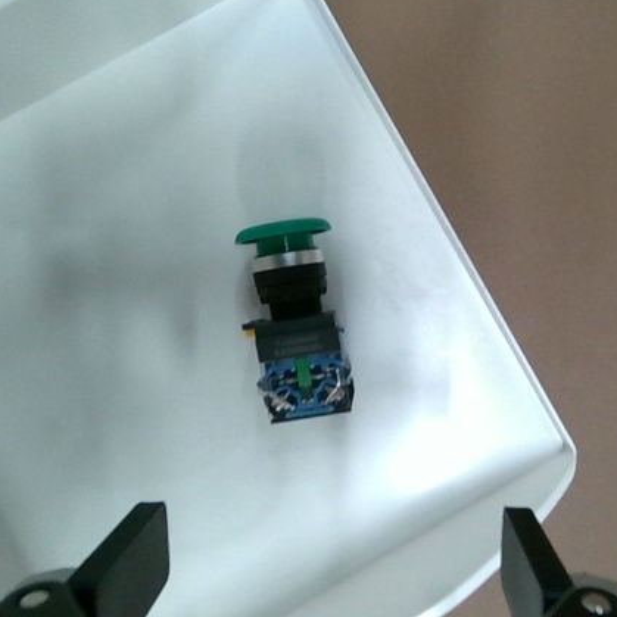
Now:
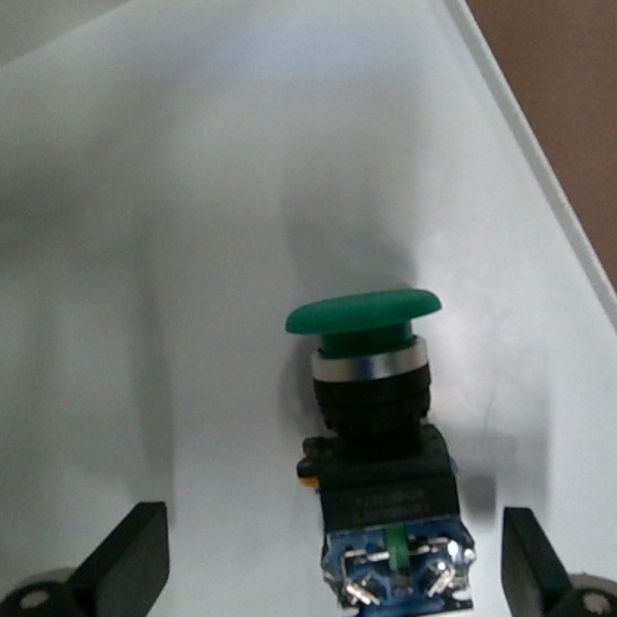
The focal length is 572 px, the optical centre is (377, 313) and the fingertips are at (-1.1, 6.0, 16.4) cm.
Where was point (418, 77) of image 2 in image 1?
[322, 89]
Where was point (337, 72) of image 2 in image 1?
[270, 88]
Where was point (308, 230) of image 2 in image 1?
[253, 191]
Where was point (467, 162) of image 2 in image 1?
[355, 143]
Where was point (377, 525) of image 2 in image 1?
[290, 357]
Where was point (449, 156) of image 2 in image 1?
[343, 139]
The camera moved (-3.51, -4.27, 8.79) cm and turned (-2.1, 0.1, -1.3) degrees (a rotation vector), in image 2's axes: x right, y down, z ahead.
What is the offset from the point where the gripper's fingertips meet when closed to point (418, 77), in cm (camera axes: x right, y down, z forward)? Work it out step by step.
Same point in image 1: (322, 89)
Lens distortion: small
Without the rotation = (322, 89) rotated by (2.1, -0.1, 1.3) degrees = (326, 63)
Parallax in x = 326 - 418 = -92 px
Pixels from centre = 326 - 377 = -51 px
Depth = (focal length × move right - pixels from centre × move ahead) / parallax = (572 × (-3.51) - (-51) × 8.79) / (-92) = (-2007.72 - (-448.29)) / (-92) = -1559.43 / (-92) = 17.0 cm
Right of the camera = (x - centre x) × depth / focal length = (418 - 377) × 17.0 / 572 = 1.2 cm
Down from the camera = (y - centre y) × depth / focal length = (77 - 313) × 17.0 / 572 = -7.0 cm
Offset = (right, down, depth) - fingertips = (1.2, -7.0, 17.0) - (-1.1, 6.0, 16.4) = (2.3, -13.0, 0.6) cm
Between the fingers? no
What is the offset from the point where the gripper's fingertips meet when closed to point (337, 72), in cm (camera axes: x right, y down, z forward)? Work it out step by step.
Same point in image 1: (270, 88)
Lens distortion: small
Without the rotation = (270, 88) rotated by (2.1, -0.1, 1.3) degrees = (273, 61)
Parallax in x = 273 - 337 = -64 px
Pixels from centre = 273 - 377 = -104 px
Depth = (focal length × move right - pixels from centre × move ahead) / parallax = (572 × (-3.51) - (-104) × 8.79) / (-64) = (-2007.72 - (-914.16)) / (-64) = -1093.56 / (-64) = 17.1 cm
Right of the camera = (x - centre x) × depth / focal length = (337 - 377) × 17.1 / 572 = -1.2 cm
Down from the camera = (y - centre y) × depth / focal length = (72 - 313) × 17.1 / 572 = -7.2 cm
Offset = (right, down, depth) - fingertips = (-1.2, -7.2, 17.1) - (-1.1, 6.0, 16.4) = (-0.1, -13.2, 0.7) cm
Between the fingers? no
